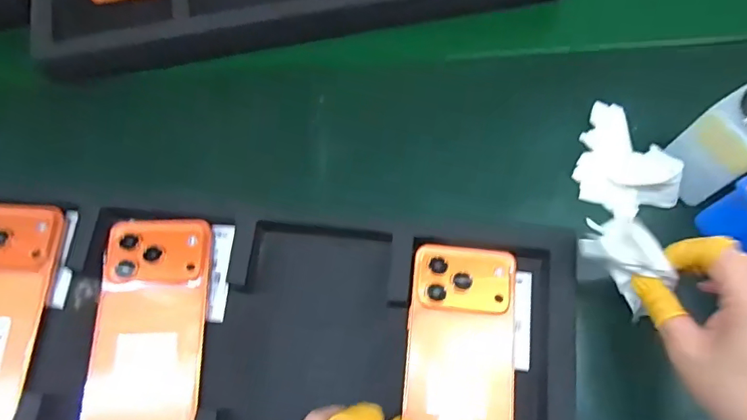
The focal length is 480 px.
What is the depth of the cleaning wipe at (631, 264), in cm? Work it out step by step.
Edges: (587, 218), (674, 316)
Physical span: about 8.8 cm
Span in pixels = sqrt((674 - 587)^2 + (316 - 218)^2) = 131 px
Distance = focal length * physical span / span in pixels = 480 * 8.8 / 131 = 32.2 cm
